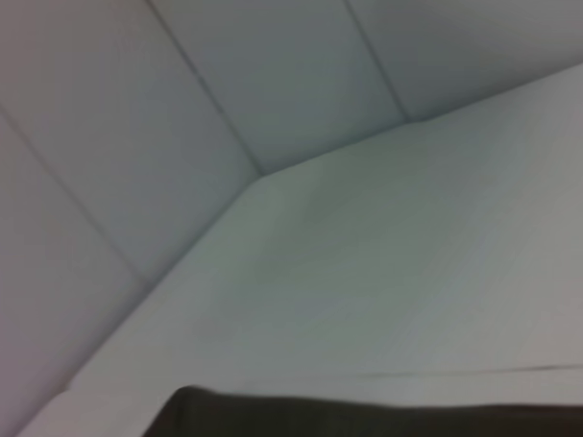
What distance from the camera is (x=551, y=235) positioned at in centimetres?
50.7

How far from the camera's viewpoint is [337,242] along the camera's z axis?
746 millimetres

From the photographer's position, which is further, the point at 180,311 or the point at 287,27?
the point at 287,27

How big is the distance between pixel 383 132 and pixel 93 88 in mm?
506

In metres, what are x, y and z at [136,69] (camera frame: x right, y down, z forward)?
(-0.282, -0.272, 1.075)

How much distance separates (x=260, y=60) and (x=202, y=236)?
0.352 metres

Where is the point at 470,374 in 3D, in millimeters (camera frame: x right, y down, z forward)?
(129, 112, 420)

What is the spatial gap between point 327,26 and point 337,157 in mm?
230

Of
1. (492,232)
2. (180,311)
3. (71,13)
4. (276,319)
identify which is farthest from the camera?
(71,13)

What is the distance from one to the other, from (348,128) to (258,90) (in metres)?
0.193

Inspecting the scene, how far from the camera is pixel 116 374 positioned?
2.598 ft

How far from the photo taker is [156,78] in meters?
1.105

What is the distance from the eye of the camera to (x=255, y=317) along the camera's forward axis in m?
0.696

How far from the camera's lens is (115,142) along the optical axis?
1.020 metres

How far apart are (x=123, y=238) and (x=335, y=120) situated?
0.434 metres

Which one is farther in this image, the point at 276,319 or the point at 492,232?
the point at 276,319

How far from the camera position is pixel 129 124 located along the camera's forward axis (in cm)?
104.6

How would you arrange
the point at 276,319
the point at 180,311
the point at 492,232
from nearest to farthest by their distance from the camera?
the point at 492,232
the point at 276,319
the point at 180,311

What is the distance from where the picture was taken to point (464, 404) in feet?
1.303

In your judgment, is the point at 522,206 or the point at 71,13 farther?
the point at 71,13

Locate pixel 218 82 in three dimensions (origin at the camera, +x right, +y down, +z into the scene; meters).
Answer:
(-0.144, -0.270, 1.160)

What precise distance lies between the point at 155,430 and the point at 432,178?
447 millimetres

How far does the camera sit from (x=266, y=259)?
835 mm
